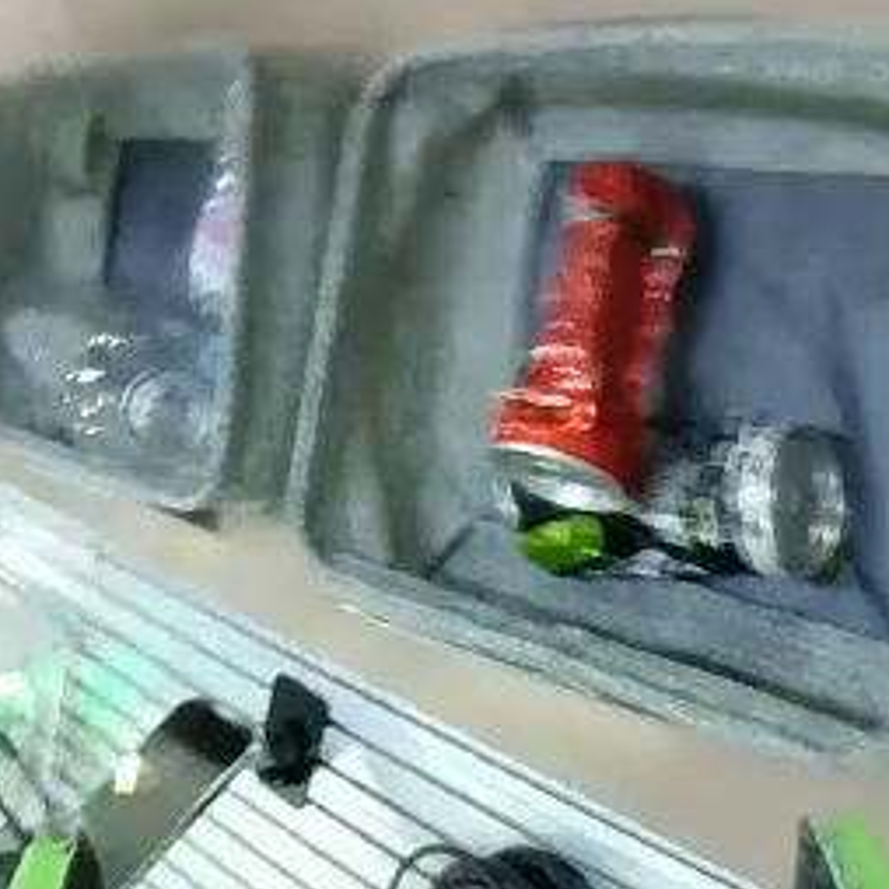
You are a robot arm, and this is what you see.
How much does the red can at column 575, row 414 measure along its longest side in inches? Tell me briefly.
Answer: Somewhere around 5.2 inches.
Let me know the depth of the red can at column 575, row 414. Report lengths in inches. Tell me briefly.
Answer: Somewhere near 17.5 inches.
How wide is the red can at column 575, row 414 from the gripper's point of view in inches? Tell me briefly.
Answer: About 1.9 inches, judging by the image.
